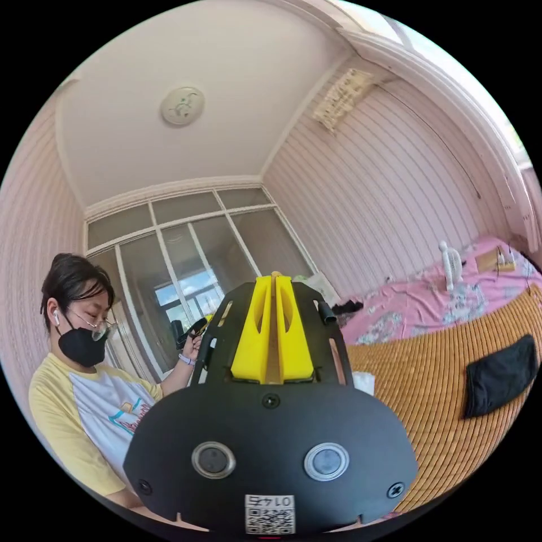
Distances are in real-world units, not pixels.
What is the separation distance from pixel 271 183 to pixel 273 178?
10.4 centimetres

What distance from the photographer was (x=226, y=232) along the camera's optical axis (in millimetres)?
2007

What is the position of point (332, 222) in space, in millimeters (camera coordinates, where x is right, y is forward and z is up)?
(794, 1891, 699)

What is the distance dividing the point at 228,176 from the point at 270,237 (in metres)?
1.207

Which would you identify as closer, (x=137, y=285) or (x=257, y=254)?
(x=137, y=285)

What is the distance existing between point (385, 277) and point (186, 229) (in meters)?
2.502

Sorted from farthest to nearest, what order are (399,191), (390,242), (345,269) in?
1. (345,269)
2. (390,242)
3. (399,191)

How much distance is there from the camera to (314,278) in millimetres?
2162

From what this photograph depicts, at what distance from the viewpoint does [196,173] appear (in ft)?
5.884

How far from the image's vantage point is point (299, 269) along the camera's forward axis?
2334 mm

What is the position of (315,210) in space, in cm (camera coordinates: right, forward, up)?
(60.0, 201.4, 89.4)

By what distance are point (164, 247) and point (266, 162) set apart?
2.034m

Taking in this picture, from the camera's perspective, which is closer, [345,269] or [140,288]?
[140,288]

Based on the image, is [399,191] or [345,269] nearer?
[399,191]

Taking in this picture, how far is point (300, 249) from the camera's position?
7.805ft

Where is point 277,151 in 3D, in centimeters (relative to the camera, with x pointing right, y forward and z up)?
(9.4, 205.9, 197.8)

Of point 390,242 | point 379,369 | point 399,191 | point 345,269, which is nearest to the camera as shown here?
point 379,369

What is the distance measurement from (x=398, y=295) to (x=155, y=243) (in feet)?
8.643

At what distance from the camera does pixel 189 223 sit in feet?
5.933

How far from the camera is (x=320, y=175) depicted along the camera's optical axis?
175.9 cm

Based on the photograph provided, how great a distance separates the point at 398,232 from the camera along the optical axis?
1324 millimetres

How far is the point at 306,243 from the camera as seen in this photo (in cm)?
232.4

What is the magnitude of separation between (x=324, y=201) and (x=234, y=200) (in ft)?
4.356
